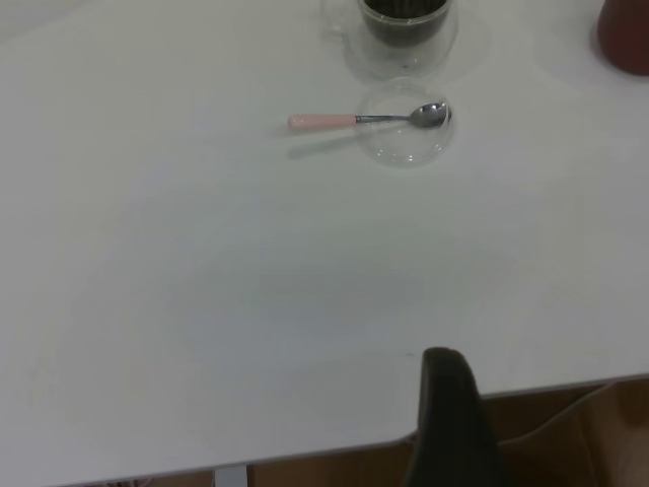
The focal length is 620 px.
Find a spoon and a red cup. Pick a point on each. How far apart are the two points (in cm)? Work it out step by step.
Spoon: pixel (429, 116), depth ≈ 55.0 cm
Red cup: pixel (623, 29), depth ≈ 53.6 cm
Offset in the image plane ≈ 17.7 cm
Depth offset = 55.0 - 53.6 = 1.4 cm
Straight-line distance = sqrt(offset in the image plane^2 + depth offset^2) = sqrt(17.7^2 + 1.4^2) = 17.8 cm
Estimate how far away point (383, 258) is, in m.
0.500
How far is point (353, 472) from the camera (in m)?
1.055
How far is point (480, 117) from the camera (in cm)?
55.5
